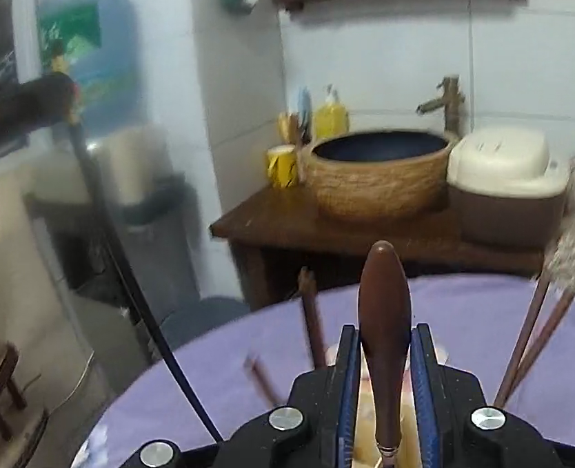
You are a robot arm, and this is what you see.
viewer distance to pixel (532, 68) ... 94 cm
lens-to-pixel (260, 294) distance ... 113 cm
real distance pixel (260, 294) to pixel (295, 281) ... 15 cm
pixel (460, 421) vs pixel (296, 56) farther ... Pixel (296, 56)
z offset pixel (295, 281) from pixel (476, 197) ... 54 cm
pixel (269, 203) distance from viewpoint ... 115 cm
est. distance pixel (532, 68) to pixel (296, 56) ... 71 cm
